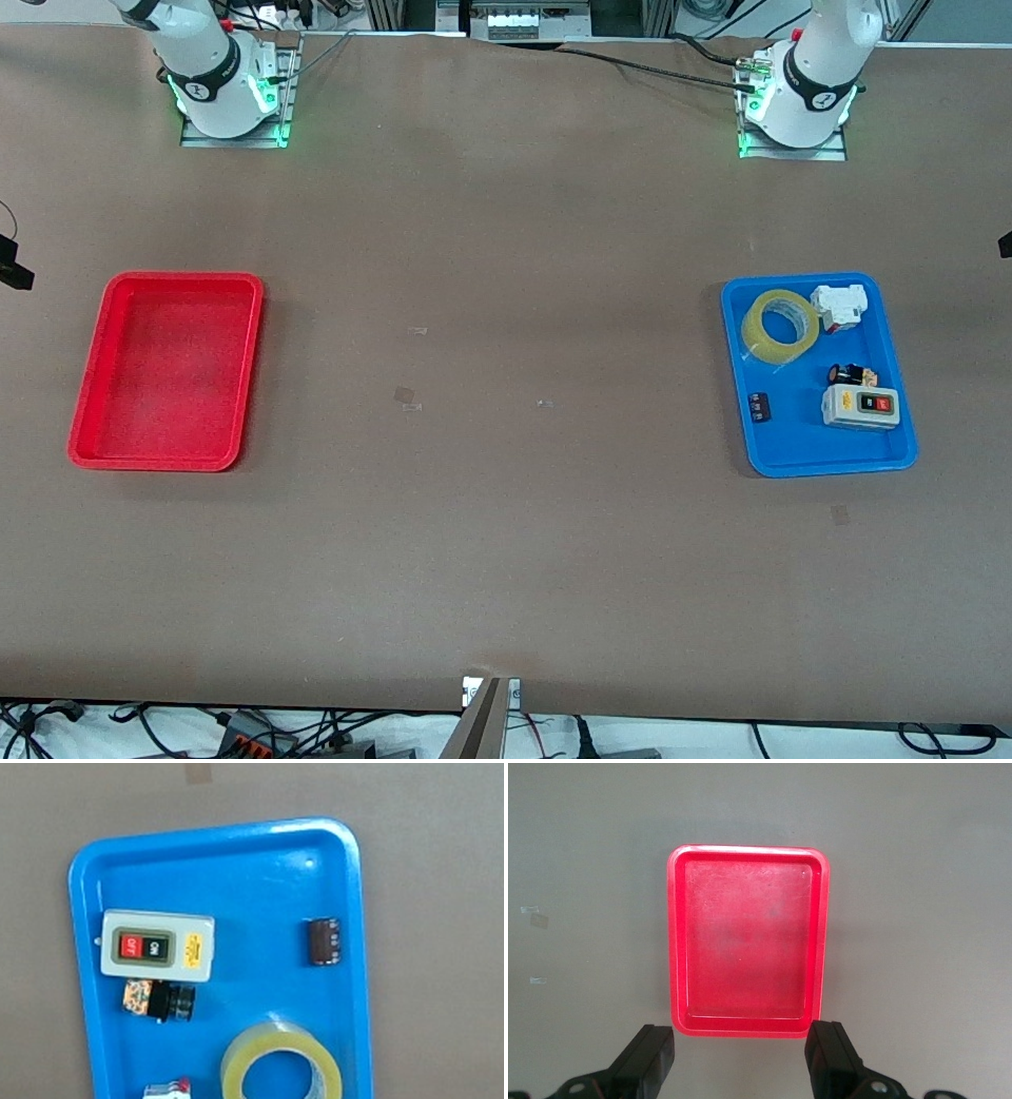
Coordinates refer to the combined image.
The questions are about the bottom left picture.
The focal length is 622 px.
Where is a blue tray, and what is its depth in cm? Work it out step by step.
Location: (85, 893)
Endpoints: (84, 1015), (368, 989)
Size in the image = √((368 - 84)² + (1015 - 989)²) = 285 px
Physical size ≈ 26.5 cm
Distance from the camera = focal length × physical size / size in the image = 622 × 26.5 / 285 = 57.8 cm
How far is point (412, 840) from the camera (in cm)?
57.6
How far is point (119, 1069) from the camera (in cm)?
61.1
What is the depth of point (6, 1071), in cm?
62.4
